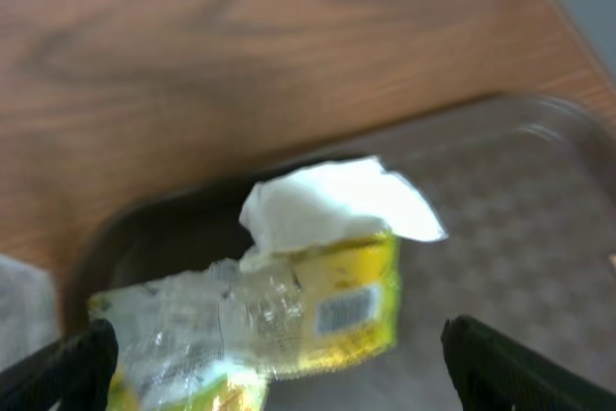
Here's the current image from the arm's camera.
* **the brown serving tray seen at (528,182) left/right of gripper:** Right.
